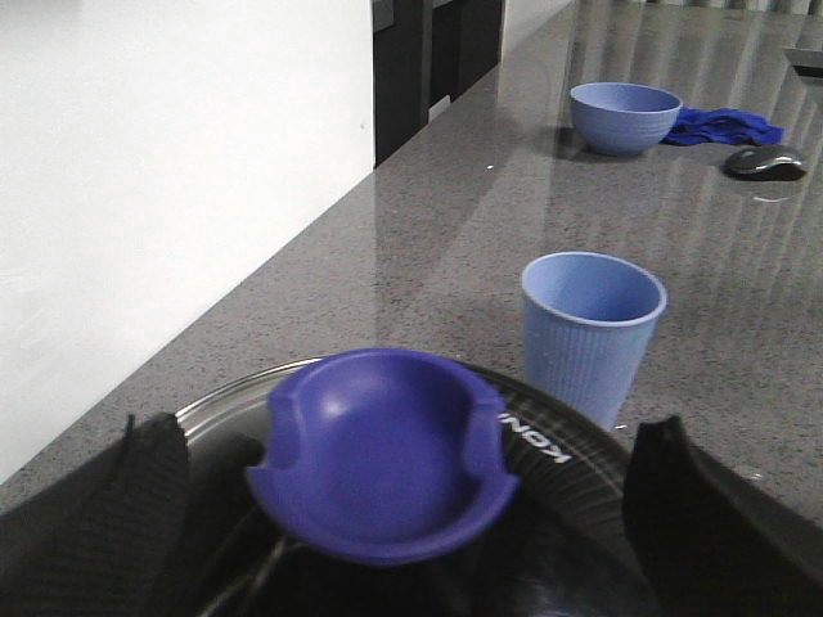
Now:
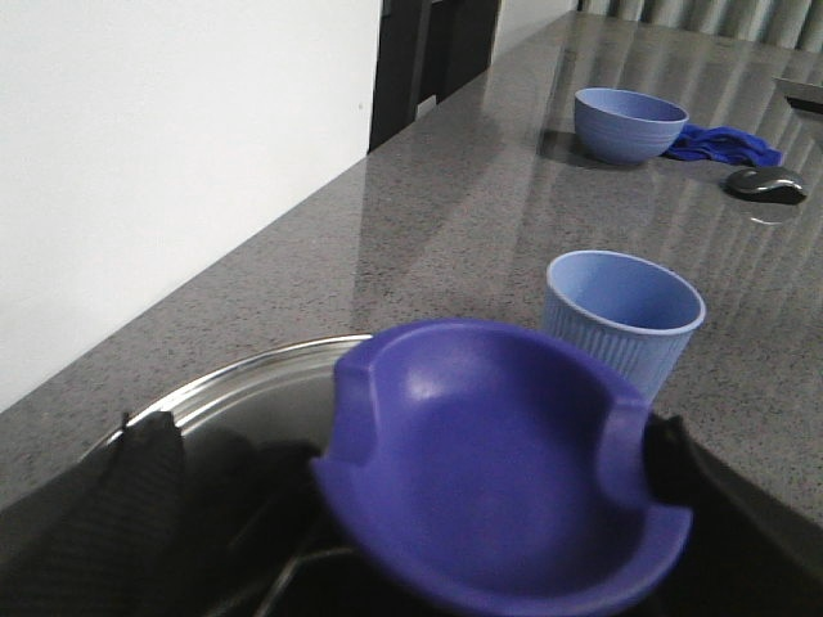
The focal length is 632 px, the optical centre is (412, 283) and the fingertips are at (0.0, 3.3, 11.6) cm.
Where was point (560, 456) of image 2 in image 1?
[436, 446]
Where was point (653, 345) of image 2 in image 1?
[618, 335]
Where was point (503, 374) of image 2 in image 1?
[399, 389]
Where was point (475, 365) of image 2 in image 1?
[379, 384]
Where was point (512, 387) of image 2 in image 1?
[405, 398]
